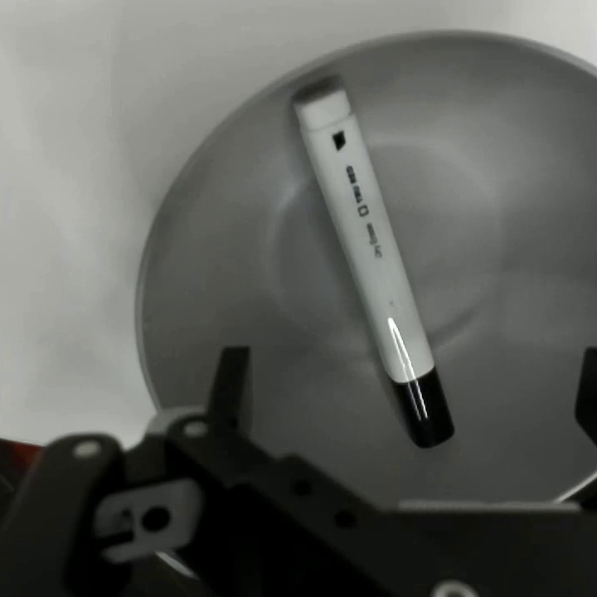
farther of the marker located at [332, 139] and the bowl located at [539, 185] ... the bowl
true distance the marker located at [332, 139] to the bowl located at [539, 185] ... 9 cm
